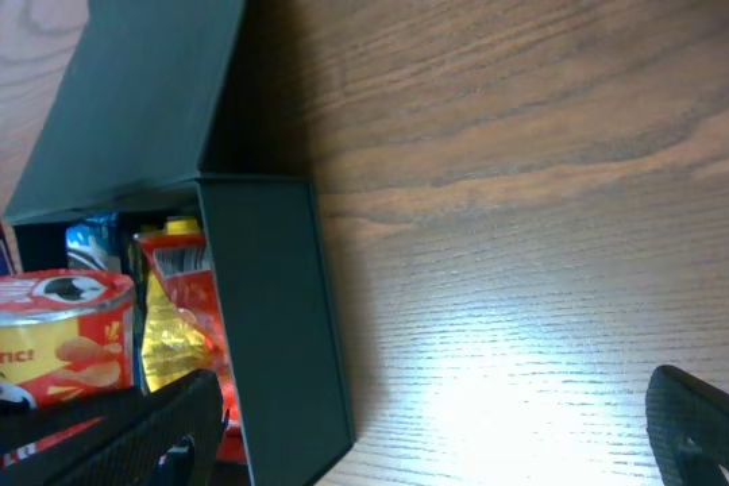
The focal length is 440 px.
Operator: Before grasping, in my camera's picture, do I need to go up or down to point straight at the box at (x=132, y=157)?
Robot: up
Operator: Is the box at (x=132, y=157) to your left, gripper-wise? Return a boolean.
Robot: true
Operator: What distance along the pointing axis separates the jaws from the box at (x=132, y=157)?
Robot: 16.2 cm
